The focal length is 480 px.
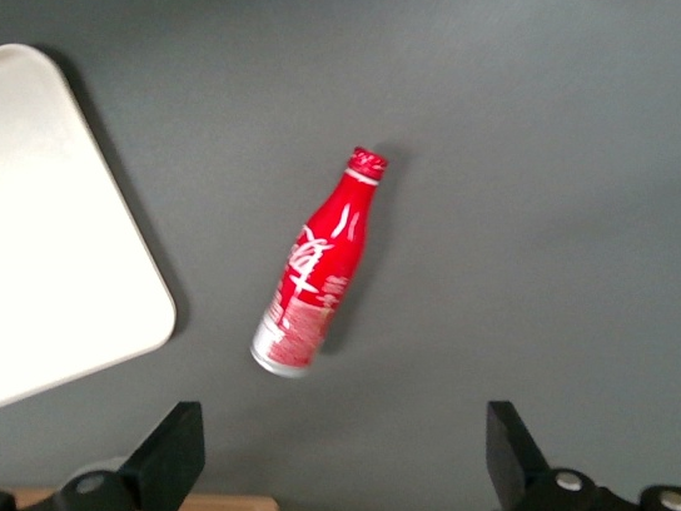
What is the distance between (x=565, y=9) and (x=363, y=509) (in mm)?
449

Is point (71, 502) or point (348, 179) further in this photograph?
point (348, 179)

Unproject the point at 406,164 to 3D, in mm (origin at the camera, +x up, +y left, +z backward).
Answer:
(71, -52, -375)

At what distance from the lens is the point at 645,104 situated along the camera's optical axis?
34.5 centimetres

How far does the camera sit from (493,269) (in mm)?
386

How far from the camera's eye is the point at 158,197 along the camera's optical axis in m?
0.40

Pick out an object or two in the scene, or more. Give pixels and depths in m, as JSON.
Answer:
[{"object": "coke bottle", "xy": [311, 271], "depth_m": 0.352}]

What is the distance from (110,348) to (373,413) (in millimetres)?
236

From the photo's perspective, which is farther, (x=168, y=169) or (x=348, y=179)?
(x=168, y=169)

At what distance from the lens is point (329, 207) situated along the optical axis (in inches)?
13.72

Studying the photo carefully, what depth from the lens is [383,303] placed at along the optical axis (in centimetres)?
40.1

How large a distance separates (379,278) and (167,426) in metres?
0.28

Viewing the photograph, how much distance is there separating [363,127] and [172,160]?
156 millimetres

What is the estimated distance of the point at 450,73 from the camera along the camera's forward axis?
0.36 m

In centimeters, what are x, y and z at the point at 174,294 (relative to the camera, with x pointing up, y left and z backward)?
(-3.3, 14.0, -41.7)

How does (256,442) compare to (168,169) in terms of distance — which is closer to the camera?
(168,169)

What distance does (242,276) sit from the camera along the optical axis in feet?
1.34

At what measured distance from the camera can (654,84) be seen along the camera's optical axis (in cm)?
34.1
